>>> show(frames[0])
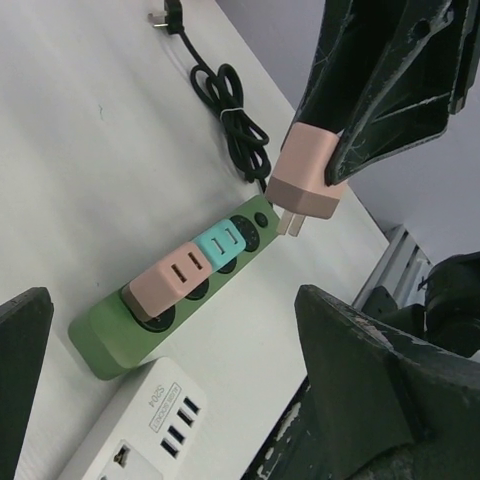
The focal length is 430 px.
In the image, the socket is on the left.
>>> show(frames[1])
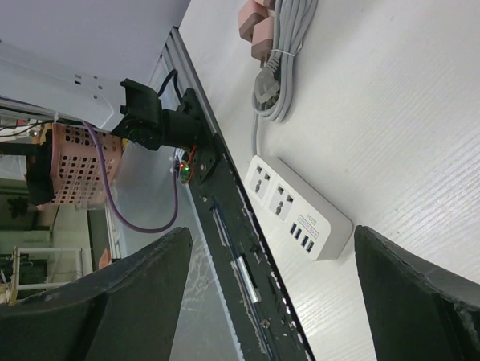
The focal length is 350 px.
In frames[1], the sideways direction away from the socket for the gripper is left.
